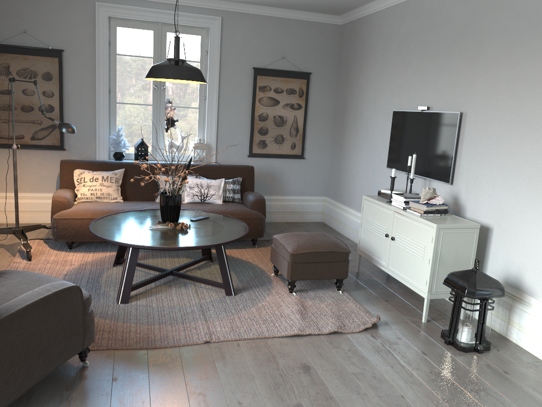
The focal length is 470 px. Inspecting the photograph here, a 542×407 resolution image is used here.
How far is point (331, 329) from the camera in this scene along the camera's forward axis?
3.23 m

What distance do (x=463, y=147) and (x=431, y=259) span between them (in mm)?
1065

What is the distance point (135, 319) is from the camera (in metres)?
3.24

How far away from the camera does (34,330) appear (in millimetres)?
2202

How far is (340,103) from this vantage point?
244 inches

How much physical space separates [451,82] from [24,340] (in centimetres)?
367

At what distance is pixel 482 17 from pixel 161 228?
3044mm

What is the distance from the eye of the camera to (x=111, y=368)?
104 inches

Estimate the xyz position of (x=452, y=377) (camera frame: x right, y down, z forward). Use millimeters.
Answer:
(1081, 1048, 2790)

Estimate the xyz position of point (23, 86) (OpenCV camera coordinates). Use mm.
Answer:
(-2768, -1271, 5250)

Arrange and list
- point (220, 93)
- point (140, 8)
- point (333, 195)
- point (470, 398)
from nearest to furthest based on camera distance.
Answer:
1. point (470, 398)
2. point (140, 8)
3. point (220, 93)
4. point (333, 195)

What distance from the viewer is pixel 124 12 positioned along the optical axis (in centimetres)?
541

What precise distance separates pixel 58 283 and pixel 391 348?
2.07 metres

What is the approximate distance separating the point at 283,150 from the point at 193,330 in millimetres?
3539

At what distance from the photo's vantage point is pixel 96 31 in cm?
535

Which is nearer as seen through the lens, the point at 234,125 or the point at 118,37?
the point at 118,37

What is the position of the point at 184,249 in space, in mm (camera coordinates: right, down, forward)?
(-614, 348, 3348)

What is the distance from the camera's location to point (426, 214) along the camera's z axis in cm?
366

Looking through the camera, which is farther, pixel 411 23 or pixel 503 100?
pixel 411 23

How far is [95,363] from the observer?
268cm

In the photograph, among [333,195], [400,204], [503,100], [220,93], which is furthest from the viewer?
[333,195]

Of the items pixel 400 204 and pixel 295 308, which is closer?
pixel 295 308

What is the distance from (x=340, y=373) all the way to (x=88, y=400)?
138cm
